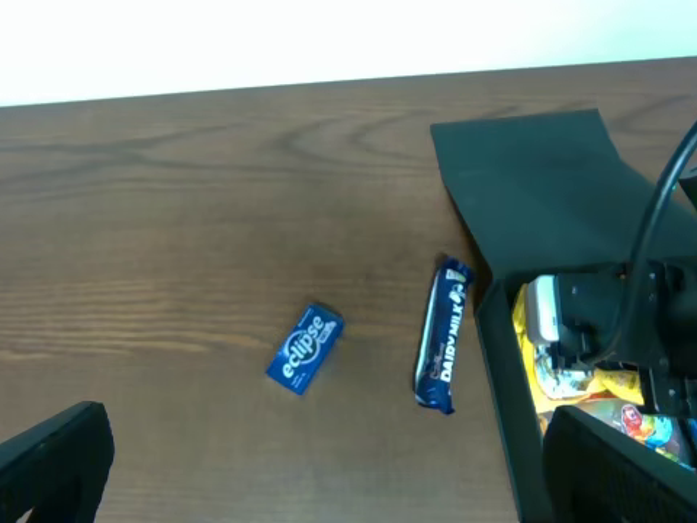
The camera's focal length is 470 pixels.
What's the camera depth reading for the small blue Eclipse pack located at (304, 349)? Answer in mm. -> 426
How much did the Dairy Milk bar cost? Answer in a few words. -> Can't tell from the photo.
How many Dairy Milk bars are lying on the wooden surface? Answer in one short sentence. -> There is one Dairy Milk bar on the wooden surface.
Could you figure out which of the spot at (434, 390) and the spot at (183, 60) is farther away? -> spot at (183, 60)
From where the camera sits, does the spot at (192, 176) lie nearer than the spot at (286, 369)? Return a boolean. -> False
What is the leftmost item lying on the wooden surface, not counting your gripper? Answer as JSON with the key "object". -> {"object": "blue Eclipse pack"}
